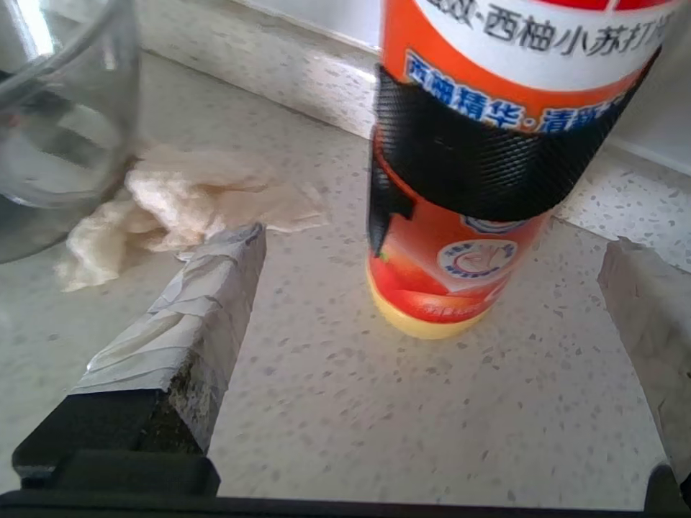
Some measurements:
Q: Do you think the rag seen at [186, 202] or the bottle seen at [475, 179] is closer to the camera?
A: The bottle, I think.
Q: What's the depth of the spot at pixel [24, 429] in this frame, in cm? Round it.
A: Estimated at 17 cm.
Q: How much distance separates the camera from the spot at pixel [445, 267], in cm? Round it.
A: 13 cm, roughly.
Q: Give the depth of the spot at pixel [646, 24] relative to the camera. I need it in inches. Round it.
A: Estimated at 3 in.
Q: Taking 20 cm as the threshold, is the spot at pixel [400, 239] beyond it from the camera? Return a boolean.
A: False
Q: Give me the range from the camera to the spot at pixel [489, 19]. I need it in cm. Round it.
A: 7 cm from the camera.
